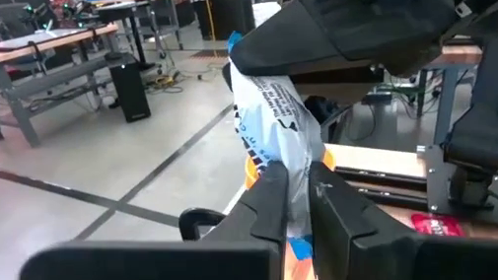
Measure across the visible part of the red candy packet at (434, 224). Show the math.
Real span ≈ 7.1 cm
Edges: (413, 222), (460, 227)
Apparent span = √((460 − 413)² + (227 − 222)²) = 47 px
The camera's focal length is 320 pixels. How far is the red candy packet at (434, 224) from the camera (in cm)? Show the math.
Distance = focal length × real span ÷ apparent span = 320 × 7.1 ÷ 47 = 48.3 cm
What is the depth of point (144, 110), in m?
3.29
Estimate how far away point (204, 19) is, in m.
5.43
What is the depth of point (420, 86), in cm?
260.2
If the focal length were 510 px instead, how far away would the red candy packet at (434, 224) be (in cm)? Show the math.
Distance = focal length × real span ÷ apparent span = 510 × 7.1 ÷ 47 = 77.0 cm
